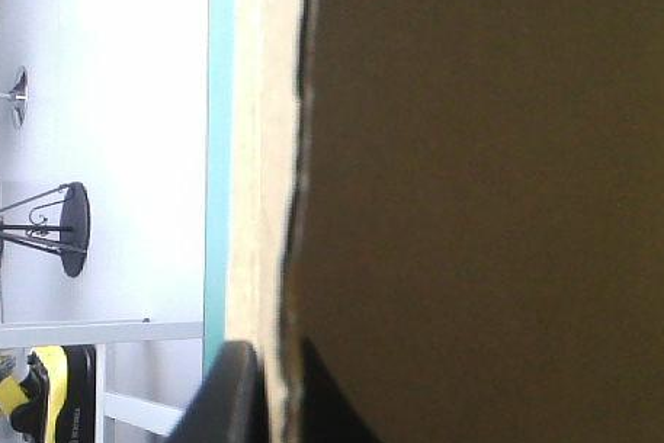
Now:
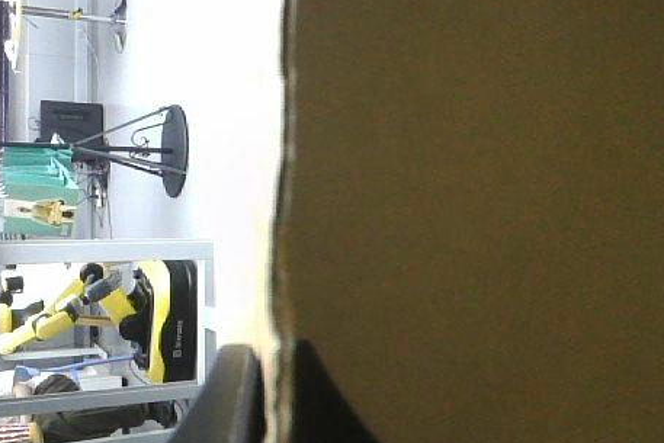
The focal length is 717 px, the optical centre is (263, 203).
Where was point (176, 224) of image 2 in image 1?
[74, 305]
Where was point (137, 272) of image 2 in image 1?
[31, 357]
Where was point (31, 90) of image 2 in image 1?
out of view
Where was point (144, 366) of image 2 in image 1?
out of view
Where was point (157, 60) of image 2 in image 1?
[58, 137]
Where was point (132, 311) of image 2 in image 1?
[25, 400]
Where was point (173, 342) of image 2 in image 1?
[69, 431]
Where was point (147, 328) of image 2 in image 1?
[41, 418]
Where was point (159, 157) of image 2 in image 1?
[57, 235]
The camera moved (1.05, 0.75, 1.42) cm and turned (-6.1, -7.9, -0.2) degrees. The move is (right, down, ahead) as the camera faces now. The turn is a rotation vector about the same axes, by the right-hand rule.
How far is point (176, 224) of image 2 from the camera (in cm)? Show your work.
Same point in image 1: (74, 305)
Lens distortion: small
With the camera's turn undone = (74, 305) rotated by (6.1, 7.9, 0.2) degrees = (178, 226)
Parallax in x = 178 − 176 = 2 px, too small to triangulate
Depth ≈ 321.1 cm
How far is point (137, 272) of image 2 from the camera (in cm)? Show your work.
Same point in image 1: (31, 357)
Lens distortion: small
With the camera's turn undone = (31, 357) rotated by (6.1, 7.9, 0.2) degrees = (139, 274)
Parallax in x = 139 − 137 = 2 px, too small to triangulate
Depth ≈ 314.4 cm
